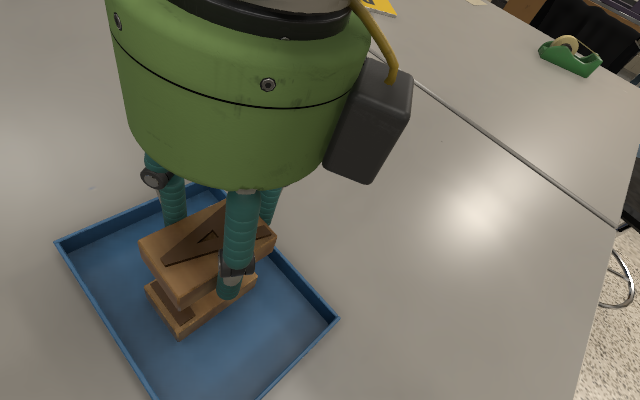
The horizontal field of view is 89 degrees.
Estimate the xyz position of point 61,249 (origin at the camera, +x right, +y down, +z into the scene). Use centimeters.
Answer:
(-18.5, 3.6, 23.6)

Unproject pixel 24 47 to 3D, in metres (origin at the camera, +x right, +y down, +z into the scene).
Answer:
(-0.346, -0.179, 0.386)

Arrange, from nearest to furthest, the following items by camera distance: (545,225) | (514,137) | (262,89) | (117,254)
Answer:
(262,89) < (117,254) < (545,225) < (514,137)

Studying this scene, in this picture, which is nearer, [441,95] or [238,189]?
[238,189]

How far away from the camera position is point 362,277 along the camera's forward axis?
318 mm

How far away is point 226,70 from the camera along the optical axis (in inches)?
3.21

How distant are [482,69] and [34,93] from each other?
81.9cm

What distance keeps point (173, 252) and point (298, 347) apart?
0.427 ft

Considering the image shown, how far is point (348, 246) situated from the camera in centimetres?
33.7

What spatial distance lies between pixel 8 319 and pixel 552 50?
4.026 ft

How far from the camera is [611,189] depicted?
57.4 centimetres

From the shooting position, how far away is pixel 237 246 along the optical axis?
0.141 m

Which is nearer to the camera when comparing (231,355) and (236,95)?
(236,95)

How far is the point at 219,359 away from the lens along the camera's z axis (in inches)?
9.35

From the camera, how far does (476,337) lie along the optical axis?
312mm

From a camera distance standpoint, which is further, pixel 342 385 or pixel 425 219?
pixel 425 219

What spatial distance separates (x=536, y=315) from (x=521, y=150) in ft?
1.071

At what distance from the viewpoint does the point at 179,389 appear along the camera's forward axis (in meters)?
0.220

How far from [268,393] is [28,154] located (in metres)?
0.299

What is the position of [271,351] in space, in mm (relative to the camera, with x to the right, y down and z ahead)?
(-37, 115, 251)

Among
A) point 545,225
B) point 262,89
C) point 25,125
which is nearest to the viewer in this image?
point 262,89

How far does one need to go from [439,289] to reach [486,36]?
0.894 metres

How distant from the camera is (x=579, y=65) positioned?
933 mm
